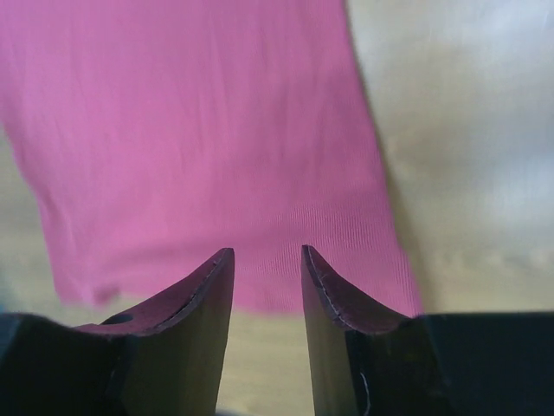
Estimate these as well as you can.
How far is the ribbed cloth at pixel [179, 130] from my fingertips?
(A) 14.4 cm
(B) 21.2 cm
(A)

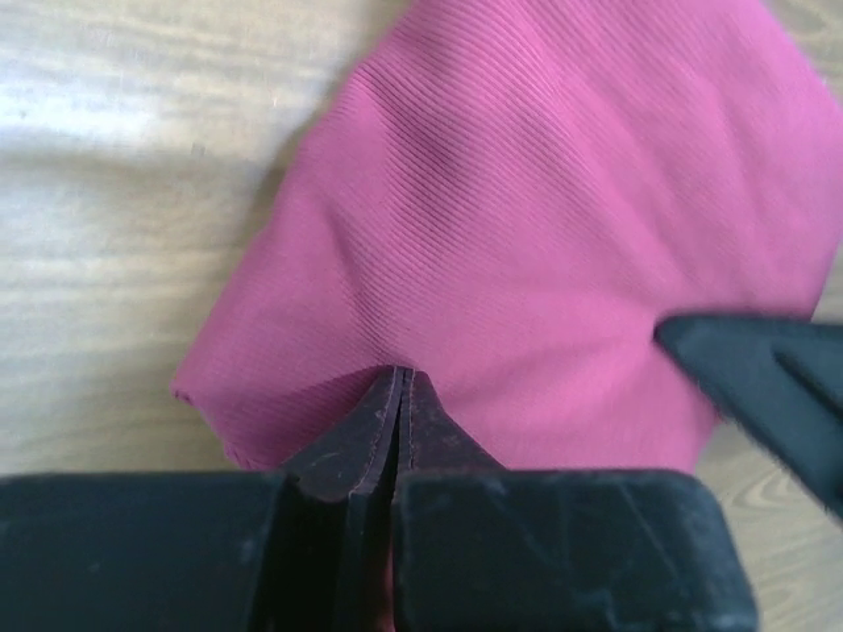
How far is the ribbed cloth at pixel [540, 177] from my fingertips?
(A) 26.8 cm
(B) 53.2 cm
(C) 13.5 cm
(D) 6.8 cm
(D)

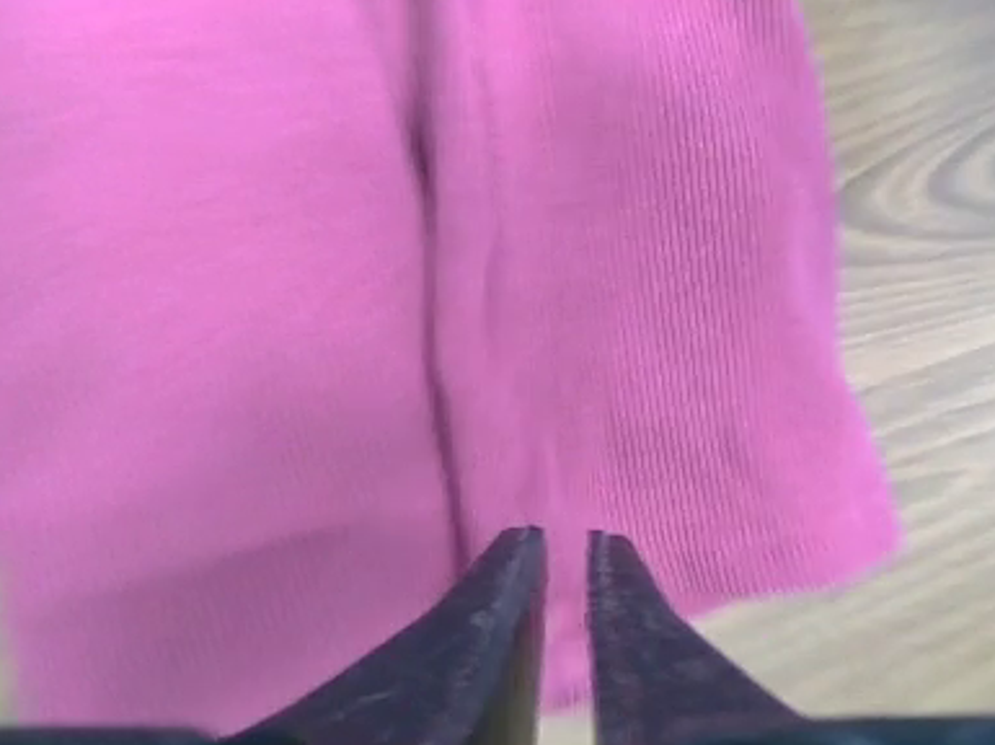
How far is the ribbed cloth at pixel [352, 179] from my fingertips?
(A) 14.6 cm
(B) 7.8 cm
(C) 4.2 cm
(B)

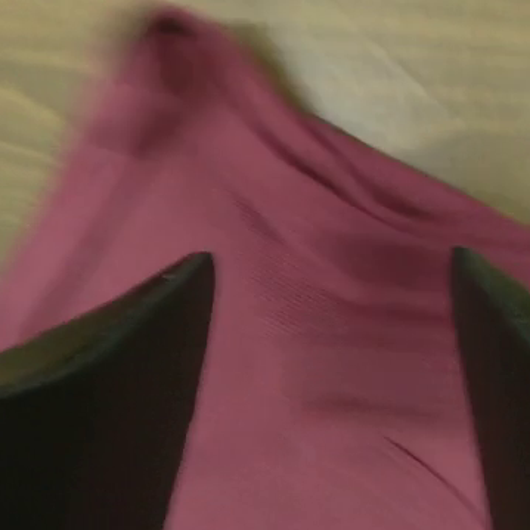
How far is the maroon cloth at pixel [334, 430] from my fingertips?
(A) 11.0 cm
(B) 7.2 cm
(A)

